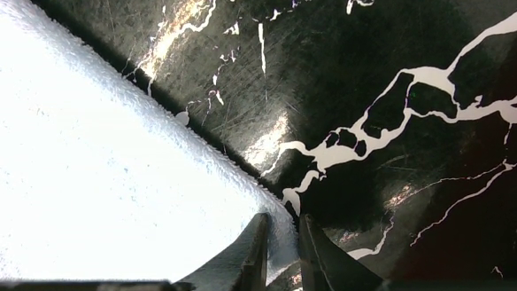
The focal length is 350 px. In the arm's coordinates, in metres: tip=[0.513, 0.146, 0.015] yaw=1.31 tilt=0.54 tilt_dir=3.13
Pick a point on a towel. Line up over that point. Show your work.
Towel: at (115, 193)
Spot straight below the gripper: (282, 221)
Gap right in the picture ≈ -0.074 m
Gap up in the picture ≈ 0.010 m
Picture right, in the arm's axes = (cos(yaw), sin(yaw)) = (cos(1.31), sin(1.31)) = (0.258, 0.966)
Picture up, in the arm's axes = (-sin(yaw), cos(yaw)) = (-0.966, 0.258)
Move = gap right · picture right + gap up · picture up = -0.074 · (0.258, 0.966) + 0.010 · (-0.966, 0.258) = (-0.029, -0.069) m
New position = tip + move = (0.513, 0.146) + (-0.029, -0.069) = (0.484, 0.077) m
Distance to move = √((-0.029)² + (-0.069)²) = 0.075 m
Lined up before moving (within 0.02 m)? 0.075 ≥ 0.02, so no
